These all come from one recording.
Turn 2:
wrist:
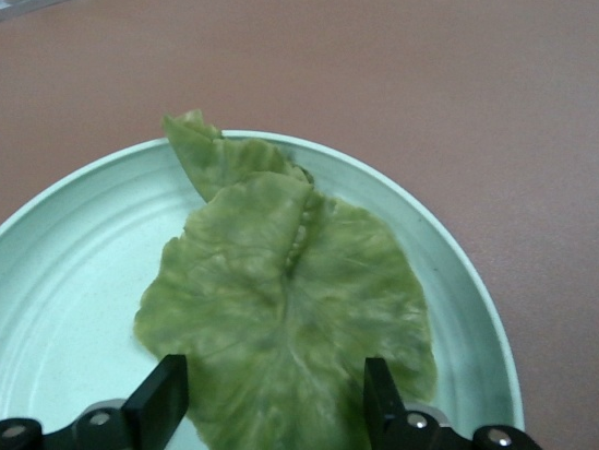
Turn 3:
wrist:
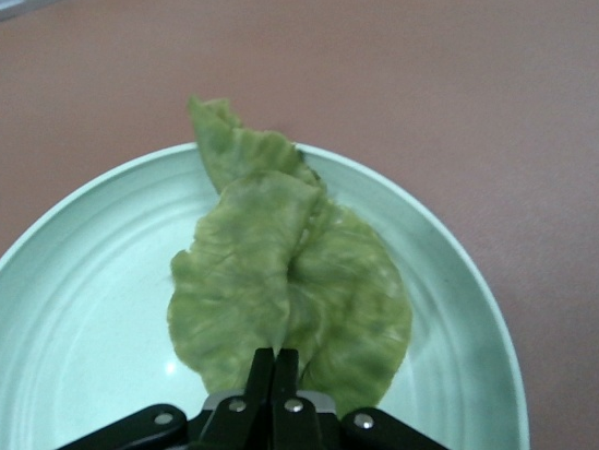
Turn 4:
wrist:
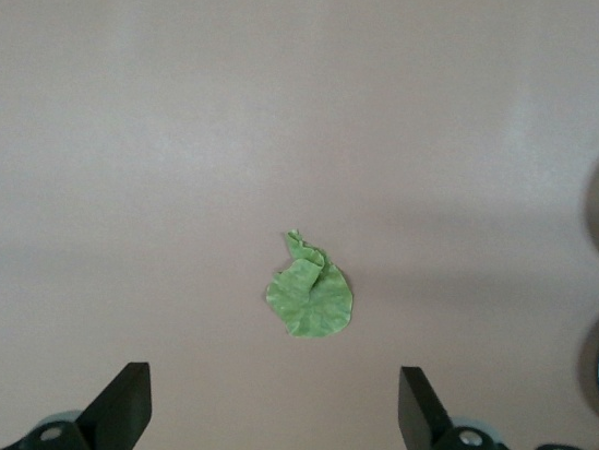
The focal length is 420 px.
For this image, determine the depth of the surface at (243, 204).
21.7 inches, roughly.
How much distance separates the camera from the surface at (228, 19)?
About 20.8 inches from the camera.
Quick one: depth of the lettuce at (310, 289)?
Estimated at 22.0 inches.
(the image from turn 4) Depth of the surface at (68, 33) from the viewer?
Roughly 21.2 inches.
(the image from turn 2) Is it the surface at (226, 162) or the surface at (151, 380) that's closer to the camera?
It's the surface at (151, 380).
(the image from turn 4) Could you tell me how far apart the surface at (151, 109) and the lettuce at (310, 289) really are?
Roughly 12.2 inches.
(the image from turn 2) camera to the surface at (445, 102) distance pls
Maybe 8.9 inches.
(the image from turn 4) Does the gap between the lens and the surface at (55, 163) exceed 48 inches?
No.
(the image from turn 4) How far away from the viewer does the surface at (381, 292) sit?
The surface at (381, 292) sits about 21.9 inches away.
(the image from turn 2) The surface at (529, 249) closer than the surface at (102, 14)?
Yes.
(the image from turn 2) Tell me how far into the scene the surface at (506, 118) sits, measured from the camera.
Roughly 8.8 inches from the viewpoint.
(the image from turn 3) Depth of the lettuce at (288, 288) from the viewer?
Estimated at 6.5 inches.
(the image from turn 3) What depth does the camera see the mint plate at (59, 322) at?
It's about 6.7 inches away.
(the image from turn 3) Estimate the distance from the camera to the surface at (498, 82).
I'd say 9.2 inches.
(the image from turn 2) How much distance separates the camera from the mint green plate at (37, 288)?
About 6.5 inches.
